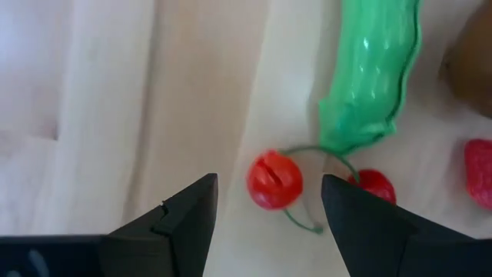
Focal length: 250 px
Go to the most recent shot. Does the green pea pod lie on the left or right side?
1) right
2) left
1) right
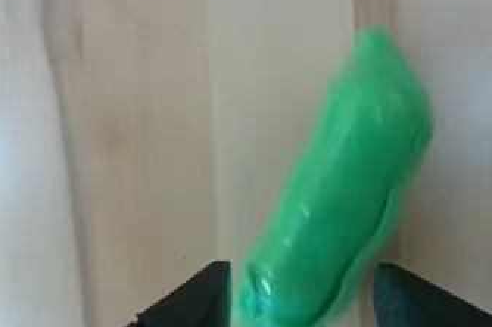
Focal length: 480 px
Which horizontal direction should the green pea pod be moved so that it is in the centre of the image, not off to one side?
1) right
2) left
2) left
